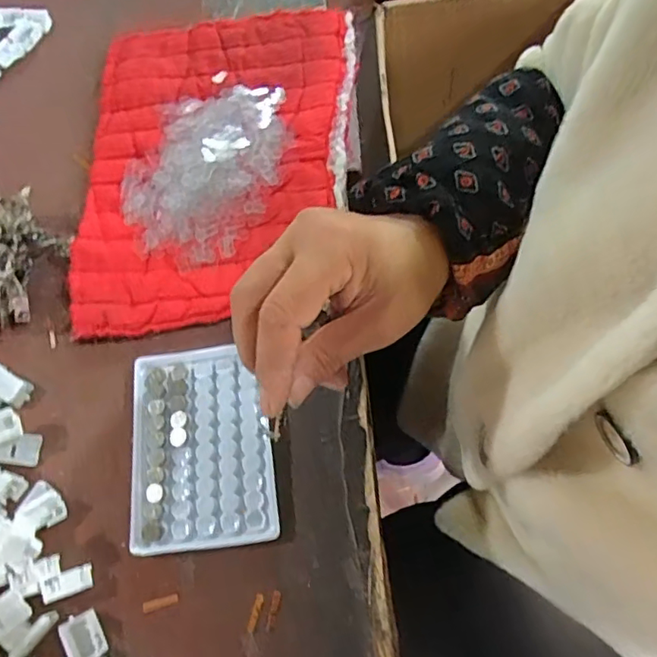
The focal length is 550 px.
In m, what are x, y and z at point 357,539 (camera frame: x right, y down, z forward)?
(0.018, 0.129, 0.340)

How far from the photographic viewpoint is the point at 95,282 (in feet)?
1.382

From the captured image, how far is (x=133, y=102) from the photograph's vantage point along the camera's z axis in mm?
489

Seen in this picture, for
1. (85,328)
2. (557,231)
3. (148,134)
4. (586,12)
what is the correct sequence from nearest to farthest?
(557,231) → (586,12) → (85,328) → (148,134)

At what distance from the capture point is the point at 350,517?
0.345 m

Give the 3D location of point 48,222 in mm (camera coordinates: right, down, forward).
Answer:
(-231, -87, 456)

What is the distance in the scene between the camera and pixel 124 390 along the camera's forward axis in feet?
1.303

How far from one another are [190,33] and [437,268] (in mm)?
389

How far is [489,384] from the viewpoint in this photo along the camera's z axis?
0.312 m

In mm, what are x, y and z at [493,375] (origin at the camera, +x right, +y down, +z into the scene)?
(91, 26, 307)

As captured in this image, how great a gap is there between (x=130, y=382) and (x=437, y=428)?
10.90 inches

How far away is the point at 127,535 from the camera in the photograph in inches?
14.09

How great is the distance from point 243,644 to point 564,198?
301 mm

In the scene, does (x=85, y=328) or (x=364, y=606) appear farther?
(x=85, y=328)

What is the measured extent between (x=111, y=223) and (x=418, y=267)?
284 mm

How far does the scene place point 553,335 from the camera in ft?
0.857

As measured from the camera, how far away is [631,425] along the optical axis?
0.217m

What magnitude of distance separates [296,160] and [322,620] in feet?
1.089

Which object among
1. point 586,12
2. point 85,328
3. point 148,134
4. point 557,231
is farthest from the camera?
point 148,134

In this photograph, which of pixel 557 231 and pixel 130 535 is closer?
pixel 557 231

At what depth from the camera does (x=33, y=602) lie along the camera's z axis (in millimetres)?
332

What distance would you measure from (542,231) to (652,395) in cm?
10.2
